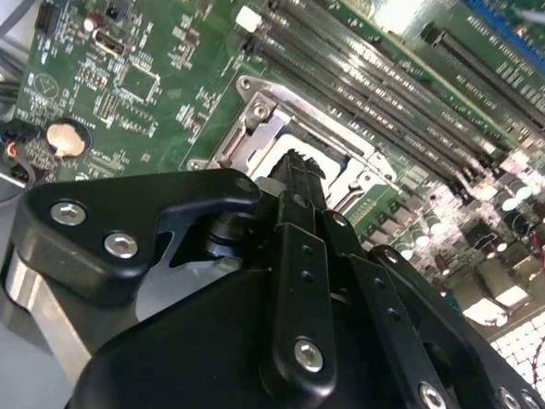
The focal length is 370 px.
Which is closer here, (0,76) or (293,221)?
(293,221)

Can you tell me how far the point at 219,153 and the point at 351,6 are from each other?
9.5 centimetres

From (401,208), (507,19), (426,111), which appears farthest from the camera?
(401,208)

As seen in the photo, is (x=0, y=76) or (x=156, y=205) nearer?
(x=156, y=205)

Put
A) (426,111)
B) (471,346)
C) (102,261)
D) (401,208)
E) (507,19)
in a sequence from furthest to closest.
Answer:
(401,208) → (426,111) → (507,19) → (471,346) → (102,261)

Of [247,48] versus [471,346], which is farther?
[247,48]

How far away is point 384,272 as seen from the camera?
0.331 ft

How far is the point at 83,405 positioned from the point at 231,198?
0.06 m

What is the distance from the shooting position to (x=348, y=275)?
9.8cm

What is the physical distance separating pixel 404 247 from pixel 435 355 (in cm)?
14.3

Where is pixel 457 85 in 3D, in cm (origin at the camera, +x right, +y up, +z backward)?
(9.0, 5.8, -17.7)

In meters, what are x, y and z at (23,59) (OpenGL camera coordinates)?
(-0.133, 0.077, -0.191)

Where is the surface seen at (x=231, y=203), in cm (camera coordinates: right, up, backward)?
(-1.1, 0.0, -10.3)

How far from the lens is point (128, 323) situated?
0.225ft

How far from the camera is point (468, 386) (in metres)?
0.09

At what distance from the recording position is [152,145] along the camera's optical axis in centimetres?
20.2

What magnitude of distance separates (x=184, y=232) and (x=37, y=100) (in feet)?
0.49

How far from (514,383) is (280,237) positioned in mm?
63

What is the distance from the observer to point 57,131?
7.57 inches

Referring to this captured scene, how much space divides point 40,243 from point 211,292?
0.108ft

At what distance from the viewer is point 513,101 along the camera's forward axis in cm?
17.2

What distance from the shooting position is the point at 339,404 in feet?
0.21

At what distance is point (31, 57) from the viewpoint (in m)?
0.18
